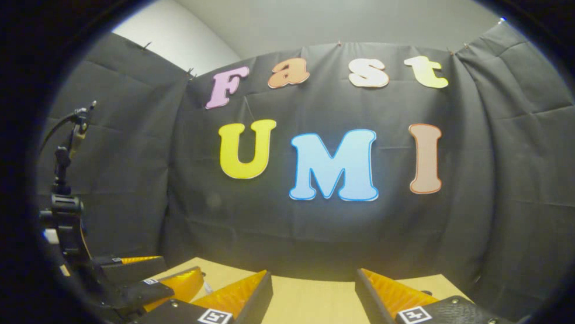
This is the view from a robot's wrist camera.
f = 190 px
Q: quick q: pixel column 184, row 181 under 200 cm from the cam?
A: Yes.
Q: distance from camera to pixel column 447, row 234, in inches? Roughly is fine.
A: Pixel column 447, row 234 appears at a camera distance of 19 in.
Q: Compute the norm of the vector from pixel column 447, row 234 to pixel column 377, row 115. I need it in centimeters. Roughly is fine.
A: The direct distance between pixel column 447, row 234 and pixel column 377, row 115 works out to 64 cm.
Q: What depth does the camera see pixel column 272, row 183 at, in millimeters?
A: The depth of pixel column 272, row 183 is 807 mm.
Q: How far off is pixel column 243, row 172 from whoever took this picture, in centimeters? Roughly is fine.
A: Pixel column 243, row 172 is at a depth of 88 cm.
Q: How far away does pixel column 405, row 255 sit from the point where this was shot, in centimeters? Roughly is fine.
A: From where the picture was taken, pixel column 405, row 255 is about 53 cm away.
